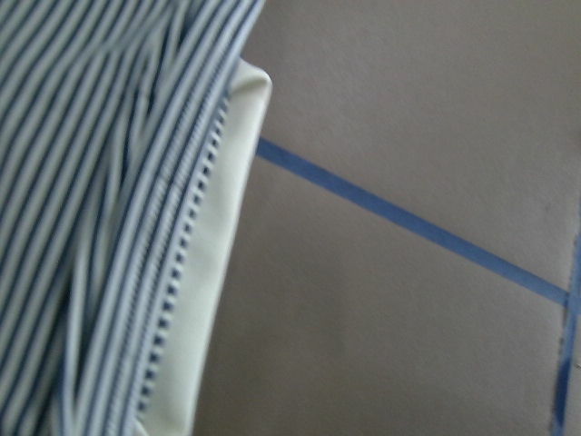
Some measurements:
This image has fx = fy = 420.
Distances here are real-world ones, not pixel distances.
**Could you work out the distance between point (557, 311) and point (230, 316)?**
Roughly 21.6 cm.

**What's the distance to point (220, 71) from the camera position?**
Roughly 20.4 cm.

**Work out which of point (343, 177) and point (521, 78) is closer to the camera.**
Point (343, 177).

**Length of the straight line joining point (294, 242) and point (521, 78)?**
Roughly 20.8 cm.

